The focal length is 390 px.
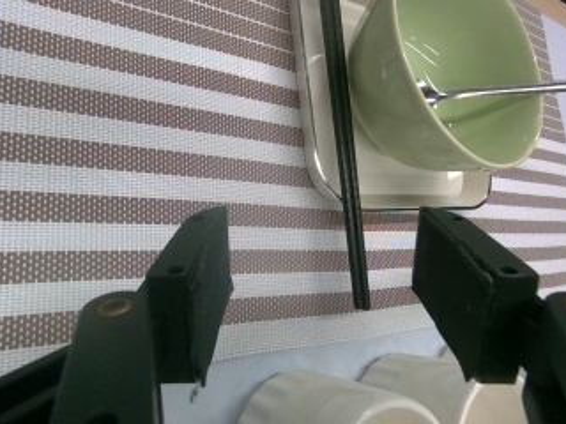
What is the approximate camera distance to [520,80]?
0.23 meters

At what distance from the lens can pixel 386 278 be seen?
228 millimetres

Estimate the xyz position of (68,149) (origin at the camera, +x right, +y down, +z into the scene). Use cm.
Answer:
(-8.6, -2.5, 15.4)

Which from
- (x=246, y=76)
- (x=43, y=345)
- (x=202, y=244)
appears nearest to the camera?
(x=202, y=244)

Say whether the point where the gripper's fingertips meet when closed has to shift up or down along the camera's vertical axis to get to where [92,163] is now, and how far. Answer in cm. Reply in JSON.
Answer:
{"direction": "up", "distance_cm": 2.7}

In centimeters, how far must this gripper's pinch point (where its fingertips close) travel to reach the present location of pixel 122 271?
8.8

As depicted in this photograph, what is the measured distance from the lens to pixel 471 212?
0.921 feet

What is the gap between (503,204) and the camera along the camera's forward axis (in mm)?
304

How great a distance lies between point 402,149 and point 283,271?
9.0 cm

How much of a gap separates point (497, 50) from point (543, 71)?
0.20m

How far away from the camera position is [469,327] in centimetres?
7.9

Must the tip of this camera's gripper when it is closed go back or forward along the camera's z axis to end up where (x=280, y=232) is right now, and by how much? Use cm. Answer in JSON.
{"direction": "forward", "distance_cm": 8.3}

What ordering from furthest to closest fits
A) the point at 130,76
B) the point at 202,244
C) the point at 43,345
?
the point at 130,76
the point at 43,345
the point at 202,244

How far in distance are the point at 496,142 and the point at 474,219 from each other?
7.6 cm

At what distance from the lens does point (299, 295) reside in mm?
196

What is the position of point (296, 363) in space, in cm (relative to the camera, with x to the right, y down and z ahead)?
(0.7, 7.5, 18.9)

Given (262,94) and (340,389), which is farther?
(262,94)

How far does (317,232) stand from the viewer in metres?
0.21

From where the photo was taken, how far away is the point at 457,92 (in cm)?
23.0

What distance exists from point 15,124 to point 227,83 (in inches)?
3.72

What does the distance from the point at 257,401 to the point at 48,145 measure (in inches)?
5.32

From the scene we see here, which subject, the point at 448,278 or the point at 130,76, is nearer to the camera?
the point at 448,278

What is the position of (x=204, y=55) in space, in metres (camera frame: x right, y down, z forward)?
(-0.039, -0.078, 0.192)

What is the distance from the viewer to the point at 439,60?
0.808 feet

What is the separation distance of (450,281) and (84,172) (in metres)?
0.14

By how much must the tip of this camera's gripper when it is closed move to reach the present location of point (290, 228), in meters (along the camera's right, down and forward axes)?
(-0.006, 0.001, 0.087)

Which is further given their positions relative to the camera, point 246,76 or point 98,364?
point 246,76
